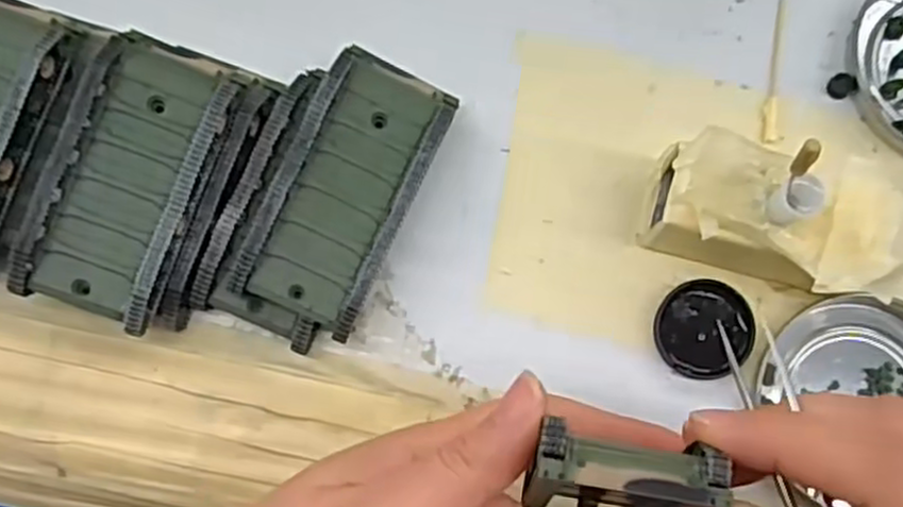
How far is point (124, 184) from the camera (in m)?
0.257
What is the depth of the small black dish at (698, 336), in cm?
29.2
